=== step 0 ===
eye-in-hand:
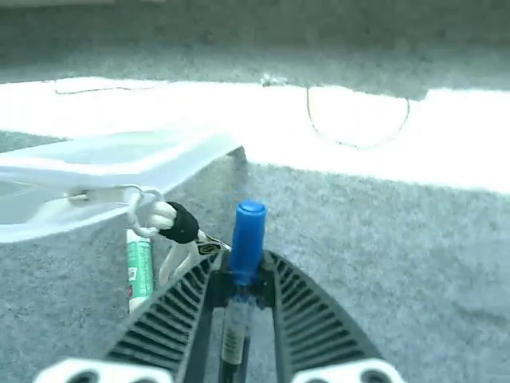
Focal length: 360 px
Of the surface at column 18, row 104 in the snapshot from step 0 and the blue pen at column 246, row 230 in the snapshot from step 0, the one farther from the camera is the surface at column 18, row 104 in the snapshot from step 0.
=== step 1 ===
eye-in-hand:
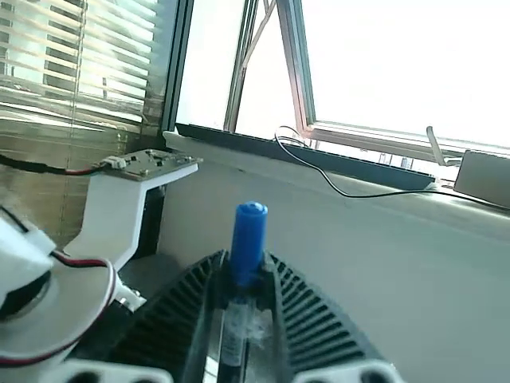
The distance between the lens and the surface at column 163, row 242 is 81.0 cm.
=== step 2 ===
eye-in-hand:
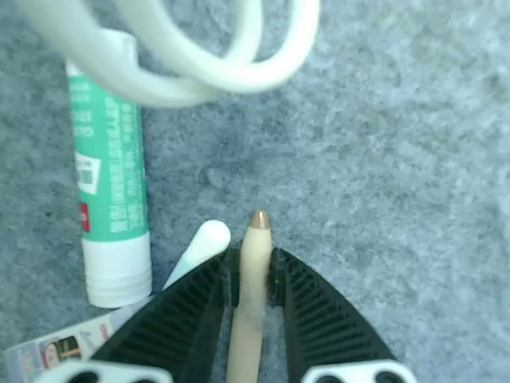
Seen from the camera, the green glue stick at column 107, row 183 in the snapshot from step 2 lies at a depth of 10.4 cm.
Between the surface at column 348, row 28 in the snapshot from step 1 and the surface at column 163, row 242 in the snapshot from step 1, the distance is 78.5 cm.
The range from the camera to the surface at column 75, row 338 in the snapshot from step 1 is 12.4 cm.
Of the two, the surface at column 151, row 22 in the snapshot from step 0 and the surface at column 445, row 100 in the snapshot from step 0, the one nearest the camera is the surface at column 445, row 100 in the snapshot from step 0.
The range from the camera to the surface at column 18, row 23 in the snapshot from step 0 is 51.5 cm.
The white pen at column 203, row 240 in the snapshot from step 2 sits 11.6 cm from the camera.
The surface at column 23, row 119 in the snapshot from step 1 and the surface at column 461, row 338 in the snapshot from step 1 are 74.6 cm apart.
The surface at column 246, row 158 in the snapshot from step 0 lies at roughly 34.2 cm from the camera.
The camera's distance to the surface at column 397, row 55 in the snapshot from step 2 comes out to 11.0 cm.
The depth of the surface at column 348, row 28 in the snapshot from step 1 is 104.4 cm.
